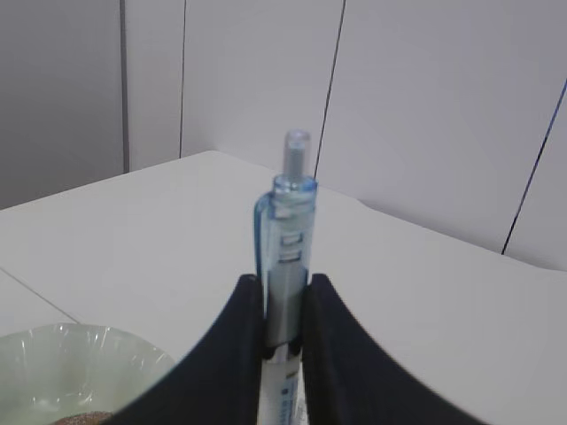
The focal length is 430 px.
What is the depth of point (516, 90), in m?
0.74
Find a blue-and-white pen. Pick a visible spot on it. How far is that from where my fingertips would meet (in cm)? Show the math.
Where the fingertips would meet: pixel (280, 286), depth ≈ 12.1 cm
Blue-and-white pen: pixel (284, 212), depth ≈ 10.2 cm
Forward = object depth - fingertip depth = 10.2 - 12.1 = -1.9 cm
Right of the fingertips ≈ 0.1 cm
Down from the fingertips ≈ -2.1 cm
Distance = sqrt(forward^2 + right^2 + down^2) = sqrt((-1.9)^2 + 0.1^2 + (-2.1)^2) = 2.8 cm
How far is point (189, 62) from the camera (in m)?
1.12
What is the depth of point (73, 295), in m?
0.55
